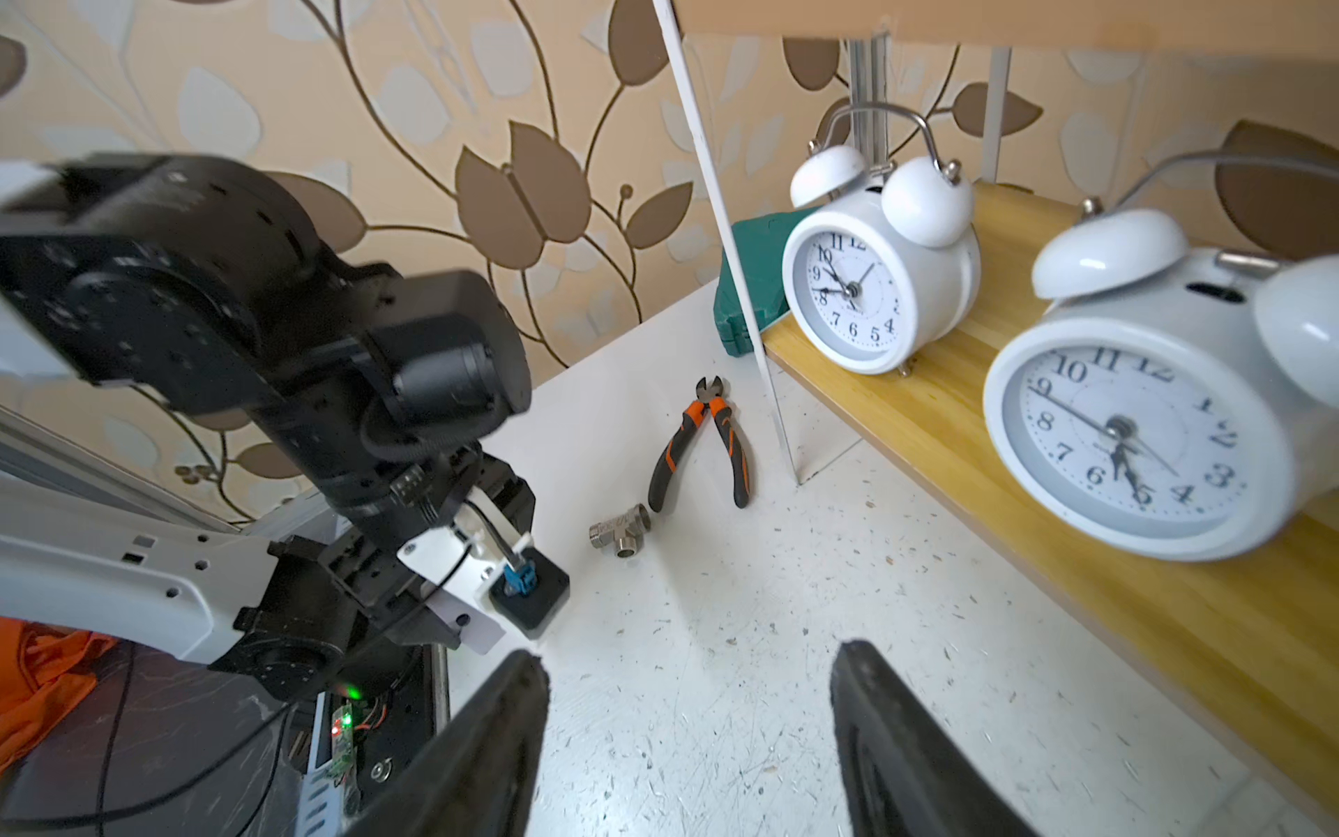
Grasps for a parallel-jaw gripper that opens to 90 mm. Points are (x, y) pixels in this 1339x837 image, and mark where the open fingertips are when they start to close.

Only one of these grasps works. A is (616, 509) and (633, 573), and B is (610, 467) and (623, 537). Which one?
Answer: A

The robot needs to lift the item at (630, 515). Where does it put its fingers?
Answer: [[621, 576], [623, 504]]

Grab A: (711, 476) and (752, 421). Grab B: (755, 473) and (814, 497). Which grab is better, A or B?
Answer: A

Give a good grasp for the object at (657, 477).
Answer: [[667, 435], [742, 418]]

